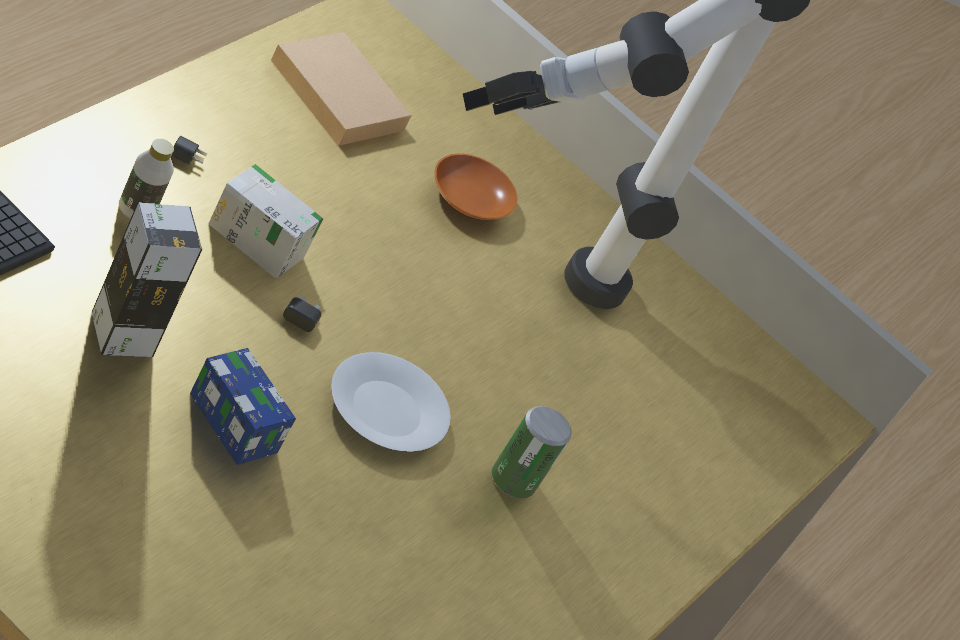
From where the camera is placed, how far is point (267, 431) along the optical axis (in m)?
2.848

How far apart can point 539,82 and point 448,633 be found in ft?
2.395

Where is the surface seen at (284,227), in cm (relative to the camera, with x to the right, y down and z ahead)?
(-26.4, -12.5, 307.9)

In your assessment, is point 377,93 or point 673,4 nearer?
point 377,93

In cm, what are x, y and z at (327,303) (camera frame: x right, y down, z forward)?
(-21.0, -2.3, 313.6)

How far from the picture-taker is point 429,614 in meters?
2.834

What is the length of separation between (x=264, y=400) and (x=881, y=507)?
194.9 cm

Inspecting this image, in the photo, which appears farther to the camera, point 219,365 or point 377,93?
point 377,93

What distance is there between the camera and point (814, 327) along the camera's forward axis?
11.236 feet

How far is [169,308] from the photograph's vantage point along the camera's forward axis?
2.873 m

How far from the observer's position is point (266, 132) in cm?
332.7

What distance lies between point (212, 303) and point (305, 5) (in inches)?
74.39

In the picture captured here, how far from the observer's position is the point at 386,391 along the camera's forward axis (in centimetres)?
306.1

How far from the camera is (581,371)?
3251 millimetres

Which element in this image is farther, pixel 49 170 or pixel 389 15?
pixel 389 15

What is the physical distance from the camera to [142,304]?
112.28 inches

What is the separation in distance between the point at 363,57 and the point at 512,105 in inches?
17.66
